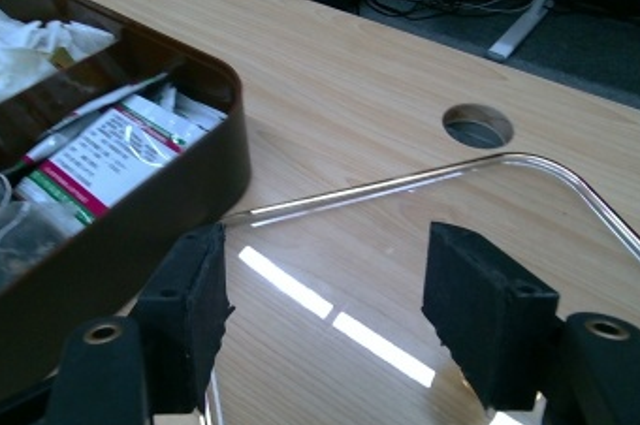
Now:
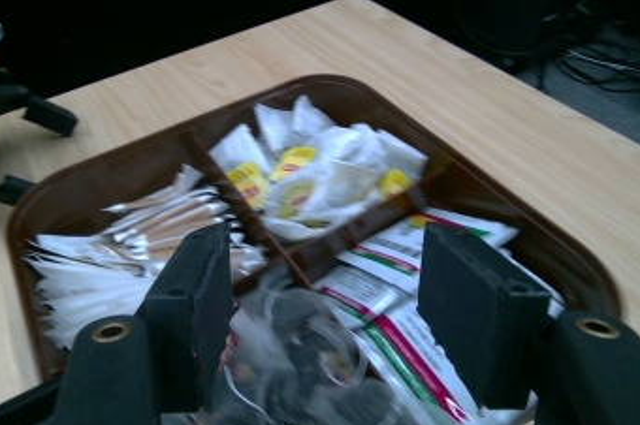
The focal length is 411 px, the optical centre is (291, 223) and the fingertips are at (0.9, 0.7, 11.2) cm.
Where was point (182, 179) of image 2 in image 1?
out of view
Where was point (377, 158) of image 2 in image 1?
[63, 44]
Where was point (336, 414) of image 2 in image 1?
out of view
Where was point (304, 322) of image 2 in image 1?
out of view
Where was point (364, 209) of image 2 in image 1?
[34, 83]
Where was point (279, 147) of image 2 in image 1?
out of view
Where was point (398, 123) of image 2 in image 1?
[87, 12]
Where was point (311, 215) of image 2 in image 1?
out of view
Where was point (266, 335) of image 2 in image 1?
out of view
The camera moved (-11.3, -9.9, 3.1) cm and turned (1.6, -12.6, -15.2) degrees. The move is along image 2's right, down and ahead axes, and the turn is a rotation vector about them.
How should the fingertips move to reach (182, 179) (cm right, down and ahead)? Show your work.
Match in image 1: out of view, so can't triangulate
Depth by eye ≈ 27.7 cm
Right of the camera = (x - centre x) × depth / focal length = (182 - 291) × 27.7 / 411 = -7.3 cm
Down from the camera = (y - centre y) × depth / focal length = (179 - 223) × 27.7 / 411 = -3.0 cm
Offset = (right, down, depth) - fingertips = (-7.3, -3.0, 27.7) - (0.9, 0.7, 11.2) = (-8.2, -3.7, 16.5) cm
Between the fingers? no
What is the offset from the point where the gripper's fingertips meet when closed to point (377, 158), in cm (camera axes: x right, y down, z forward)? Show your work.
Match in image 1: (63, 44)
Lens distortion: small
With the camera's turn undone = (63, 44) rotated by (-1.6, 12.6, 15.2) degrees = (218, 33)
Parallax in x = 218 - 377 = -159 px
Pixels from centre = 218 - 291 = -73 px
Depth = (focal length × move right - pixels from centre × move ahead) / parallax = (411 × (-11.3) - (-73) × 3.1) / (-159) = (-4644.3 - (-226.3)) / (-159) = -4418 / (-159) = 27.8 cm
Right of the camera = (x - centre x) × depth / focal length = (377 - 291) × 27.8 / 411 = 5.8 cm
Down from the camera = (y - centre y) × depth / focal length = (158 - 223) × 27.8 / 411 = -4.4 cm
Offset = (right, down, depth) - fingertips = (5.8, -4.4, 27.8) - (0.9, 0.7, 11.2) = (4.9, -5.1, 16.6) cm
Between the fingers? no
